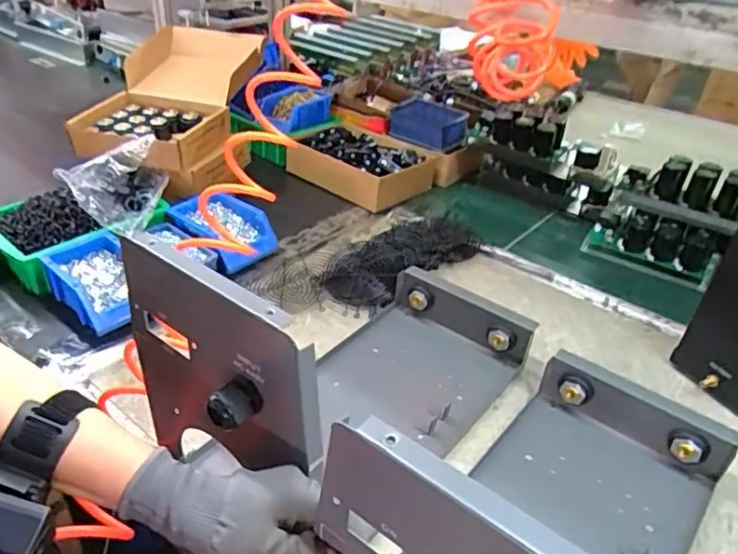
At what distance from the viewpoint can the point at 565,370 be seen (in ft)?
2.352

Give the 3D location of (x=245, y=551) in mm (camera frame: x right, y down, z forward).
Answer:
(-73, 162, 336)

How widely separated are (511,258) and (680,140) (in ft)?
2.690

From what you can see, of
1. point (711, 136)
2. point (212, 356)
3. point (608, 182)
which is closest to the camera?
point (212, 356)

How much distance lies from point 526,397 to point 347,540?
0.461 m

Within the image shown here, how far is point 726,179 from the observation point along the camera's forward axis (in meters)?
0.963

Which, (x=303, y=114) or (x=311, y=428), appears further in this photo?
(x=303, y=114)

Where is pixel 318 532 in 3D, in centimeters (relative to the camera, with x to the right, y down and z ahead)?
(-3.1, 15.5, 34.9)

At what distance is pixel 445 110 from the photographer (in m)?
1.257

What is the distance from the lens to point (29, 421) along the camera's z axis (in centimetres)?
33.8

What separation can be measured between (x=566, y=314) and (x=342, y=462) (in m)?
0.685

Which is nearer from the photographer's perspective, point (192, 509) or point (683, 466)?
point (192, 509)

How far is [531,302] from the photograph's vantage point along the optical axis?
2.999 feet

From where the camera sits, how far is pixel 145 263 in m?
0.415

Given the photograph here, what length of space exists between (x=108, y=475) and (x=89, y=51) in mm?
1847

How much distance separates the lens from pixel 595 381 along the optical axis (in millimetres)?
697

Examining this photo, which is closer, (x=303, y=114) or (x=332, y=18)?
(x=303, y=114)

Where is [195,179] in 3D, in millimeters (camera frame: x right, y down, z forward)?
(-294, -165, 988)

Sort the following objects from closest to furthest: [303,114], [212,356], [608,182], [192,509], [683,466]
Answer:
[192,509] < [212,356] < [683,466] < [608,182] < [303,114]

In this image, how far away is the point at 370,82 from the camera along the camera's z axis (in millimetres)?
1447

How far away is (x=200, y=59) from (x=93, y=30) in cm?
86.3

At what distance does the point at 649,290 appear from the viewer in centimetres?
96.0

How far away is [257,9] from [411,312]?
4.035 feet
